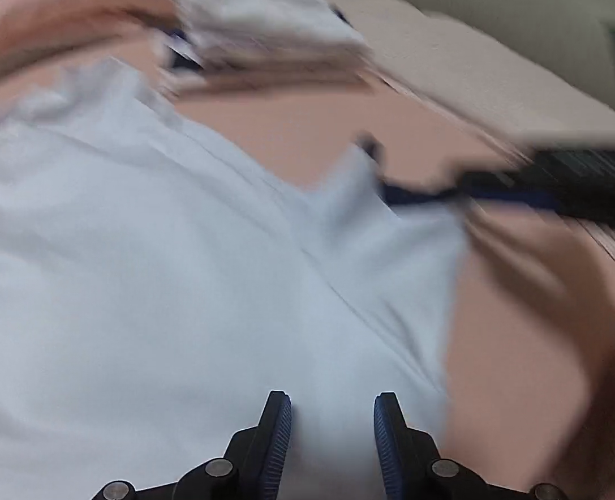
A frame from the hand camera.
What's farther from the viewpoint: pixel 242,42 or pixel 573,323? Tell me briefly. That's pixel 242,42.
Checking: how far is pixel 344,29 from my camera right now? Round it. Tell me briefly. Close to 32 centimetres.
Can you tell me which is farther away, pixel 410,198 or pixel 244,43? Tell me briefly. Farther: pixel 244,43
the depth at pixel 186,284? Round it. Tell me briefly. Pixel 186,284 sits about 16 centimetres away.
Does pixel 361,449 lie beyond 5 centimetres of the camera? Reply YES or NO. YES.
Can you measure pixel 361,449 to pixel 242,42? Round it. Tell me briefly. About 35 centimetres.
